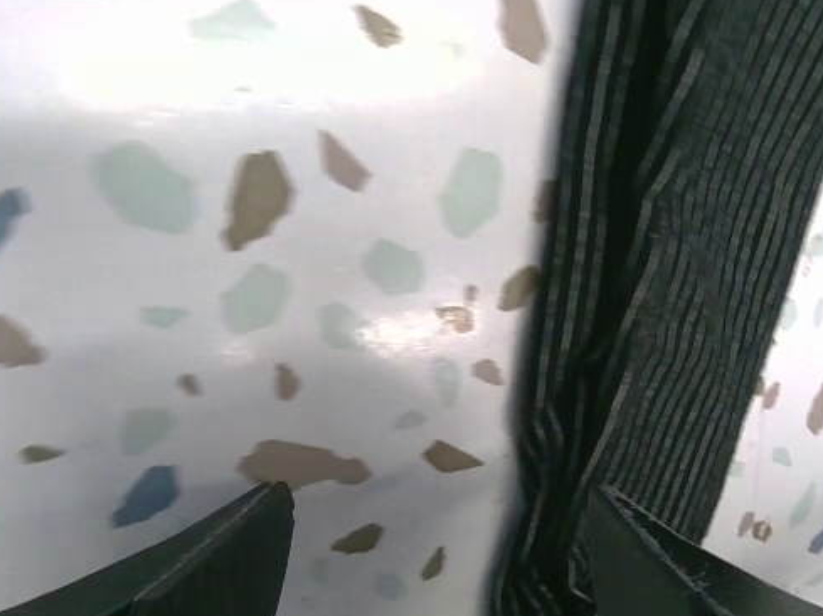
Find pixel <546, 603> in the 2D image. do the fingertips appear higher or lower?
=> Higher
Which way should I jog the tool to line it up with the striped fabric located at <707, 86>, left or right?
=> Right
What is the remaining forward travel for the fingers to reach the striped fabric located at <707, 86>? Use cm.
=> 8.9 cm
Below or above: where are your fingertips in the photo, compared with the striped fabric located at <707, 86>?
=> Below
